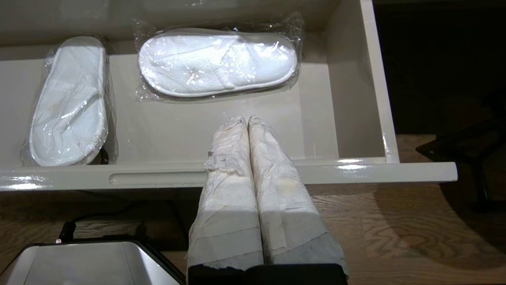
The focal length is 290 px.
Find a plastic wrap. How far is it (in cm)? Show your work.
Position in the image: (205, 62)
Endpoints: (138, 62), (301, 53)
Span in pixels = √((301 - 138)² + (62 - 53)²) = 163 px
True span ≈ 28.8 cm
Distance = focal length × true span / span in pixels = 290 × 28.8 / 163 = 51.2 cm
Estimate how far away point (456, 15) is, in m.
0.996
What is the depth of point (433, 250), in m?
0.821
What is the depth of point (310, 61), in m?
0.536
